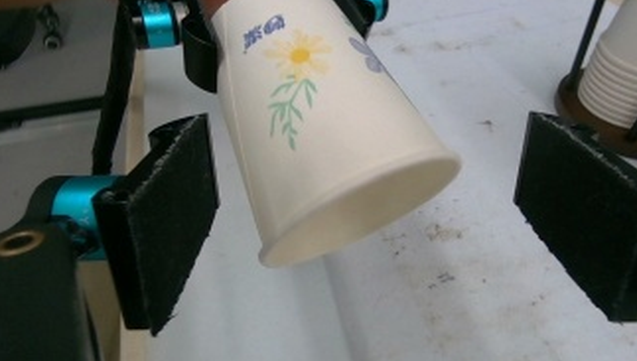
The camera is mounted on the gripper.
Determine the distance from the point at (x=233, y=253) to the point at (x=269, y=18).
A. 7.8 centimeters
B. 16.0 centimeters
B.
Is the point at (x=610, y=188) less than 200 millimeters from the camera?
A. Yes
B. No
A.
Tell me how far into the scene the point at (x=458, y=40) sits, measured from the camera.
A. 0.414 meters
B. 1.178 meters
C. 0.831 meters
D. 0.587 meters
A.
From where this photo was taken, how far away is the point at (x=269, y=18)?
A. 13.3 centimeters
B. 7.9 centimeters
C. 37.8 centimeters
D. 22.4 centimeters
A.
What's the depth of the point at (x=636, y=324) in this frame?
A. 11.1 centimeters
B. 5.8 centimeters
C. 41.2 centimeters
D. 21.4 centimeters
D.
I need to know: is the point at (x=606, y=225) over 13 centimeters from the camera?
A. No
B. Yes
A.
